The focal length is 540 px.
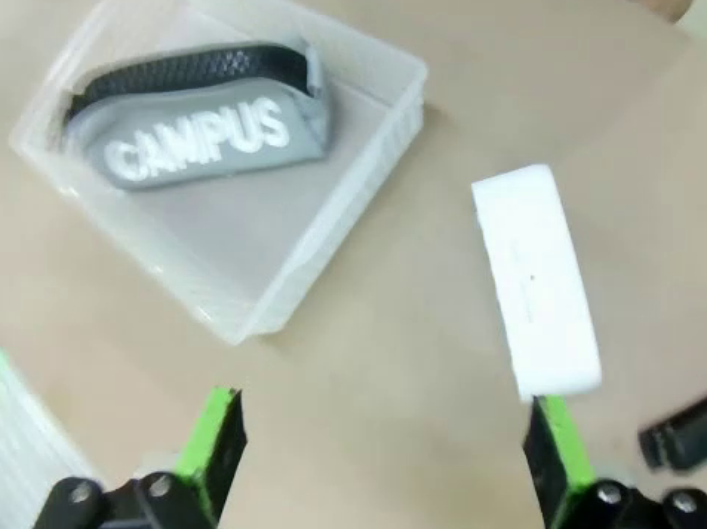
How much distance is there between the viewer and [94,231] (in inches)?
18.20

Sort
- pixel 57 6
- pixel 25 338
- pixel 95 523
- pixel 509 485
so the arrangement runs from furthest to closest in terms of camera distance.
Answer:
pixel 57 6, pixel 25 338, pixel 509 485, pixel 95 523

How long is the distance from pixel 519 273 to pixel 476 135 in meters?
0.14

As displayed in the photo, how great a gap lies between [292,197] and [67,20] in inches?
15.75

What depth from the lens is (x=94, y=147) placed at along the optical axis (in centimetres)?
40.2

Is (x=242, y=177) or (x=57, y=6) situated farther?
(x=57, y=6)

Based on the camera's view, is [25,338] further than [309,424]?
Yes

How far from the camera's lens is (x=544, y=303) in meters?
0.28

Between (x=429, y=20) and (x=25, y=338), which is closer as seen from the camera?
(x=429, y=20)

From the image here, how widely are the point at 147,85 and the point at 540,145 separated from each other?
290mm

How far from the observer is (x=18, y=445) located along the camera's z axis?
62.0cm

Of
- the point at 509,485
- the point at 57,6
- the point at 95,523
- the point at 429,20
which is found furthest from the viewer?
the point at 57,6

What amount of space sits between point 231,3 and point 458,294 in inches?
11.95

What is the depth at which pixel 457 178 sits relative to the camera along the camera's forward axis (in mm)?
383

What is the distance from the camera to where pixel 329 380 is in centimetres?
38.2

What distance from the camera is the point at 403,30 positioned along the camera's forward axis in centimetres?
41.7

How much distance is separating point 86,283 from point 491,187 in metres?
0.36

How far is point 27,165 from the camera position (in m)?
0.51

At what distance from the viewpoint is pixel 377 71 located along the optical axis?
0.37m

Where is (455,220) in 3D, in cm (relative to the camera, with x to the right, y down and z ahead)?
(7.3, -3.2, 37.9)

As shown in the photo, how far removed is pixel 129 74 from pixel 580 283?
335mm

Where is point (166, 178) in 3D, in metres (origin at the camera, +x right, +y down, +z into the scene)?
(-0.158, -0.072, 0.430)

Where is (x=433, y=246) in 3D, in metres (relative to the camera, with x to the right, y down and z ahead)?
(0.057, -0.012, 0.379)
